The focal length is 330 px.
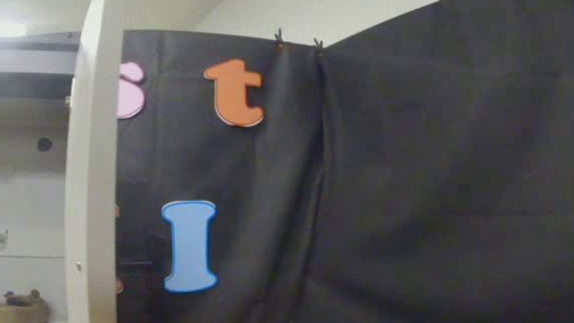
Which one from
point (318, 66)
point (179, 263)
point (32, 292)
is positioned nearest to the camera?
point (32, 292)

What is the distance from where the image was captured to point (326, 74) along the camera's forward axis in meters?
1.06

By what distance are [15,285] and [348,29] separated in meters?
1.30

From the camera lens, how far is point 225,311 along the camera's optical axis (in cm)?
84.7

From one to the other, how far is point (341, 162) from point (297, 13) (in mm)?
800

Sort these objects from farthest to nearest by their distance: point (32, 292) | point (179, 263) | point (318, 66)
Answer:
point (318, 66)
point (179, 263)
point (32, 292)

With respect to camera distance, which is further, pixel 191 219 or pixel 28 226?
pixel 191 219

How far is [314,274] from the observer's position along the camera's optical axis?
930 millimetres

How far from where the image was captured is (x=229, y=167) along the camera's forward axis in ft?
3.10

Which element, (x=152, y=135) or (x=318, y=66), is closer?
(x=152, y=135)

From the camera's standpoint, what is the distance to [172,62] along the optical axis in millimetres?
952

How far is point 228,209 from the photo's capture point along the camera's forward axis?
92.2 cm

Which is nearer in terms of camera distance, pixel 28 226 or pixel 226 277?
pixel 28 226

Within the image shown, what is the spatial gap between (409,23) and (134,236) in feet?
3.44

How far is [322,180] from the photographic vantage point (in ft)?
3.31

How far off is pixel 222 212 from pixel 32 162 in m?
0.54

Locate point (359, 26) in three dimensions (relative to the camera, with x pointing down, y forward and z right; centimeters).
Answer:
(-51.6, 101.7, 27.8)

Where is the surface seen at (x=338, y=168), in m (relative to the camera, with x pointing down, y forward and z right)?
(0.021, 0.955, 0.152)

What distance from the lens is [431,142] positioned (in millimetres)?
736

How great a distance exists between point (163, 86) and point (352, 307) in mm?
895

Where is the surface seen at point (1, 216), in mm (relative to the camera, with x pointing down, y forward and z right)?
(128, 521, -628)

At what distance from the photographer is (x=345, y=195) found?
0.92 m

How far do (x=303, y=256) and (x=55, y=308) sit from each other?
0.71 m
